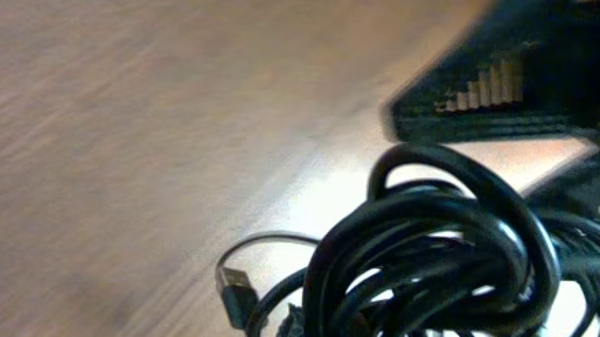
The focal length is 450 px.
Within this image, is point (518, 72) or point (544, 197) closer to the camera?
point (544, 197)

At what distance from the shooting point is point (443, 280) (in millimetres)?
97

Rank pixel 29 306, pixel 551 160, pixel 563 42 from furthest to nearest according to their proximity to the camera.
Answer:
pixel 551 160
pixel 29 306
pixel 563 42

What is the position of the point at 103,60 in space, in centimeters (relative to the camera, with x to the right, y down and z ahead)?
(-15.5, -8.6, 36.6)

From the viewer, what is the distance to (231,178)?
1.305ft

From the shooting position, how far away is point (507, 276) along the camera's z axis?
0.095m

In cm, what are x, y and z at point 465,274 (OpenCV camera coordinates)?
(3.7, 2.4, 9.7)

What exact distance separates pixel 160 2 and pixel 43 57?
10.9cm

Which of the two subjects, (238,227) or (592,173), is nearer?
(592,173)

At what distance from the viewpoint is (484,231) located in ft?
0.301

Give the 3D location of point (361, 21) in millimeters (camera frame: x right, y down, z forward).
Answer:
(73, -172, 519)

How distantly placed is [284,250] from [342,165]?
0.110 metres

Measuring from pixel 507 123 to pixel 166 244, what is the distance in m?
0.281

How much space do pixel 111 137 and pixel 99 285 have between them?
11.3 cm

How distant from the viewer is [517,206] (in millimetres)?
90

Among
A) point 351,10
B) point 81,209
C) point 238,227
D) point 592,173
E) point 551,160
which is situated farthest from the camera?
point 551,160

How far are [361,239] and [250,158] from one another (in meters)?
0.320

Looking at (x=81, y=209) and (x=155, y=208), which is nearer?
(x=81, y=209)

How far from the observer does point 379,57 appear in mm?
520

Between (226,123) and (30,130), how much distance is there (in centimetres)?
14.7

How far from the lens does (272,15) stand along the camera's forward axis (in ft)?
1.496

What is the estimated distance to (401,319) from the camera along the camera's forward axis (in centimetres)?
9.6

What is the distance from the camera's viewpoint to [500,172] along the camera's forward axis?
1.940 feet
